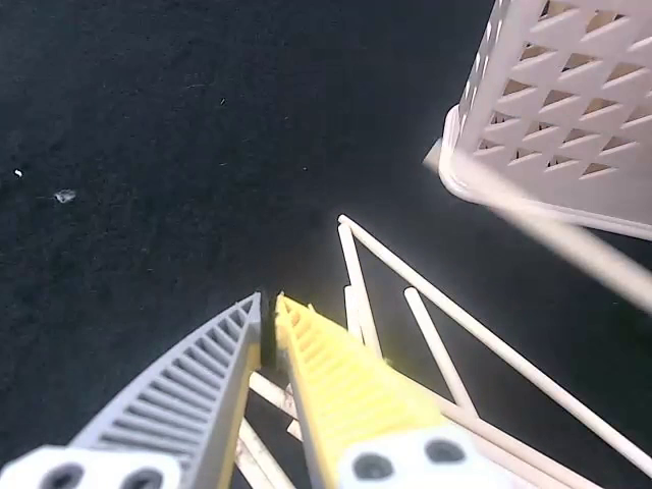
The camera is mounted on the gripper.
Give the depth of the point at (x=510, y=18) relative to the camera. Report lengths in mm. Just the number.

164

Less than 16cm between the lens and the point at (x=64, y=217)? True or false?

false

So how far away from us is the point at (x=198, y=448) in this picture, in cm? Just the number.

7.8

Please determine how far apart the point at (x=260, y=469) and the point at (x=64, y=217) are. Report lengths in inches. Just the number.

5.7

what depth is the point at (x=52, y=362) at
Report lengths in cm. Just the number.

18.2

